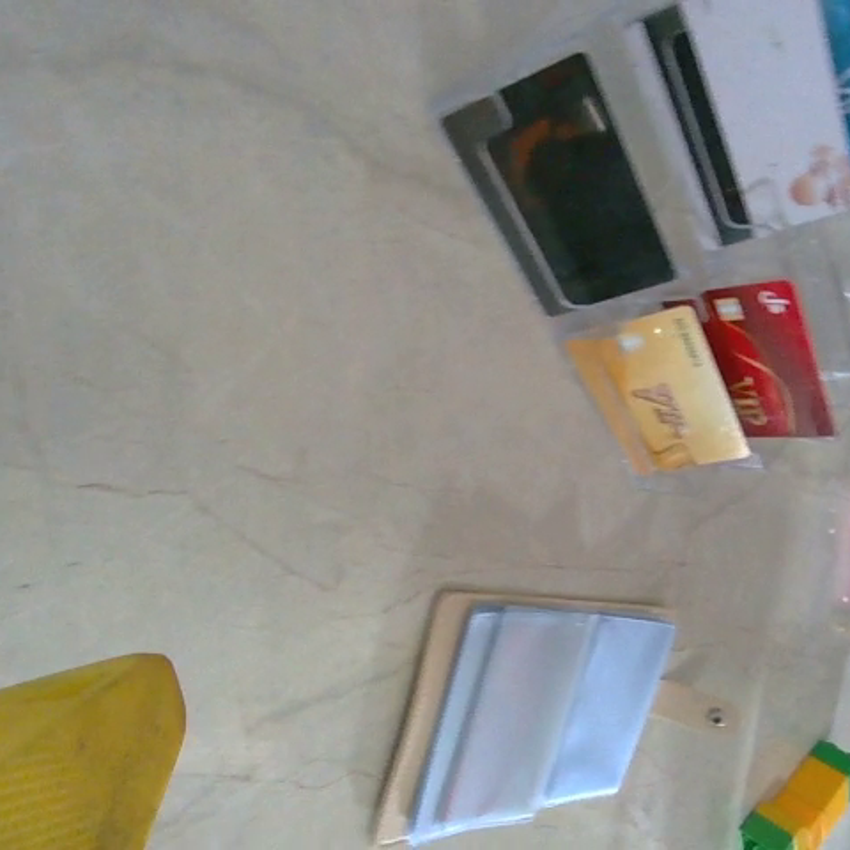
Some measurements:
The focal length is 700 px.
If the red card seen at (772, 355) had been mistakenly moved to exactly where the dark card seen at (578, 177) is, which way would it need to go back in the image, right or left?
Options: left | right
right
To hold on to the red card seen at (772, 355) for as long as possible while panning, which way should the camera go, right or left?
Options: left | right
right
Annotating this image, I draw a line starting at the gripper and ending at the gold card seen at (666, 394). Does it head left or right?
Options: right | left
right
